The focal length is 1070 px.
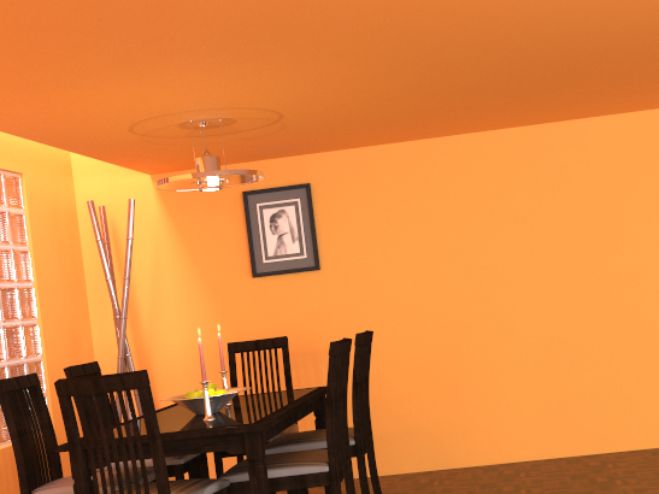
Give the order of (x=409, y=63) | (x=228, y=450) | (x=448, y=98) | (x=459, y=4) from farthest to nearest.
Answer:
(x=448, y=98)
(x=409, y=63)
(x=228, y=450)
(x=459, y=4)

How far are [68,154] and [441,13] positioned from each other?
325 centimetres

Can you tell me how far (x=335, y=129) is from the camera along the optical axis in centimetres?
493

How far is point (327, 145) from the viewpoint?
5.39 m

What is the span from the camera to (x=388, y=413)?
5.53m

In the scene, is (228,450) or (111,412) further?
(111,412)

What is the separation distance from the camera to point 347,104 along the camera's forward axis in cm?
433

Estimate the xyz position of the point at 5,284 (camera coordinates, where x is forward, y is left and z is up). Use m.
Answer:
(4.99, 1.47, -0.18)

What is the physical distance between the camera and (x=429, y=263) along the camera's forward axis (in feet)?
18.1

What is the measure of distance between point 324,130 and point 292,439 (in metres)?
1.49

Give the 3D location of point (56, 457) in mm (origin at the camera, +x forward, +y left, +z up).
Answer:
(3965, 996, -770)

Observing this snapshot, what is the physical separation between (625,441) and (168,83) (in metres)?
3.06

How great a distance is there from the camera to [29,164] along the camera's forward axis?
536 centimetres

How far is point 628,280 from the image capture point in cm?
534

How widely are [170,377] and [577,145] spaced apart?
2.46m

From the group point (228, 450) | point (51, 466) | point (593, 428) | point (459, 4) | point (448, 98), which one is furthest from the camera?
point (593, 428)

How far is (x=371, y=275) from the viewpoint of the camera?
18.3 feet

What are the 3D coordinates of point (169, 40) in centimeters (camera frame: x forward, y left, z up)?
(308, 45, 58)

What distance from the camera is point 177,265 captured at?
575cm

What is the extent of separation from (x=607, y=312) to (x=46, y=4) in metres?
3.54

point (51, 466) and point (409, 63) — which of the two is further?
point (51, 466)

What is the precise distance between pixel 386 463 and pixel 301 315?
0.89 m

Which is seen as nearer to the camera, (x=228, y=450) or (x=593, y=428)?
(x=228, y=450)
